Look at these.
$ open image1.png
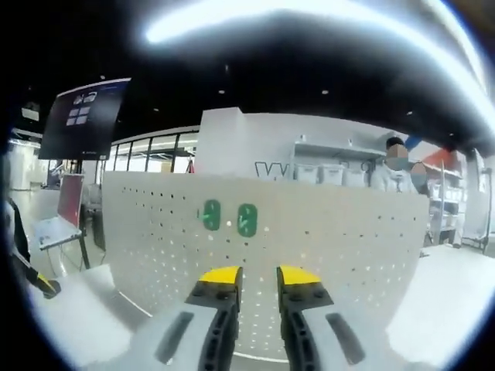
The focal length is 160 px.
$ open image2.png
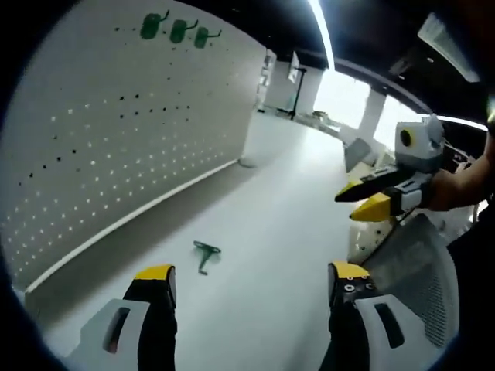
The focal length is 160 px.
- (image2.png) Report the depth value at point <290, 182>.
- Point <290, 182> is at a depth of 0.47 meters.
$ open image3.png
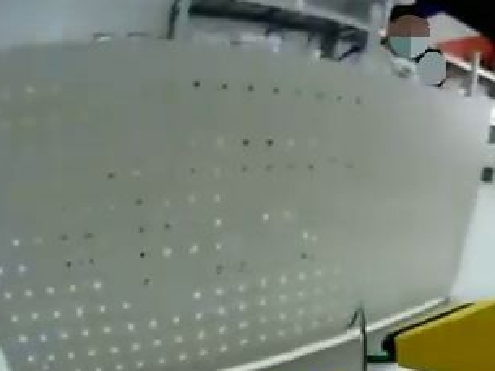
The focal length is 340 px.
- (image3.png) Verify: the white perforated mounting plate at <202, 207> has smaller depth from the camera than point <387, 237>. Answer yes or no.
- Yes.
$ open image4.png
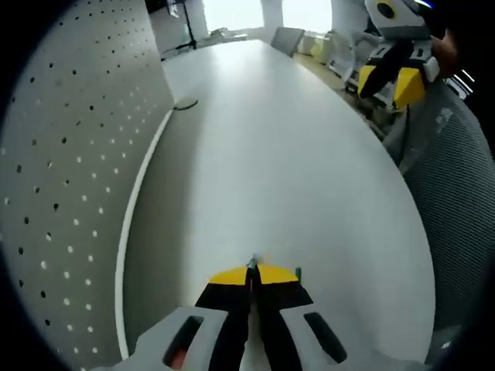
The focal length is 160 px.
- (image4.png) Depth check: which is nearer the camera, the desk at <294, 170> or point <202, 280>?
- Between the desk at <294, 170> and point <202, 280>, the one more in the foreground is point <202, 280>.
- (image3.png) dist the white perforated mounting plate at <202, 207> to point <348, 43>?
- The estimated distance from point <348, 43> to the white perforated mounting plate at <202, 207> is 3.13 meters.
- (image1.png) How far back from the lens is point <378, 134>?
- The distance from the camera to point <378, 134> comes out to 2.32 meters.
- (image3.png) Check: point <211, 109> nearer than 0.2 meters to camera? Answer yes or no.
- No.
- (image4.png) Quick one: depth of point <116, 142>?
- The z-distance from the camera to point <116, 142> is 0.14 meters.
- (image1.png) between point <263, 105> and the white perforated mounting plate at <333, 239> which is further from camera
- Between point <263, 105> and the white perforated mounting plate at <333, 239>, the object deeper in the scene is point <263, 105>.
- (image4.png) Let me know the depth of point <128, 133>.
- Looking through the camera, point <128, 133> is about 0.17 meters away.
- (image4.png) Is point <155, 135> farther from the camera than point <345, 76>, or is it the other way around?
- Of point <155, 135> and point <345, 76>, the one with the larger depth is point <345, 76>.
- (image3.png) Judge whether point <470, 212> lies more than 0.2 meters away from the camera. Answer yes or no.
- Yes.
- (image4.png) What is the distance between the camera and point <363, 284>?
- Along the camera's viewing axis, point <363, 284> is 0.11 meters out.
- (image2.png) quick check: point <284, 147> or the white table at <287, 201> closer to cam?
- Measured from the camera, the closer of point <284, 147> and the white table at <287, 201> is the white table at <287, 201>.
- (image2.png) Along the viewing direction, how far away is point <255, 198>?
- Point <255, 198> appears at a camera distance of 0.37 meters.
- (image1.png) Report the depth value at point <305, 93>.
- From the lens, point <305, 93> is about 2.14 meters away.
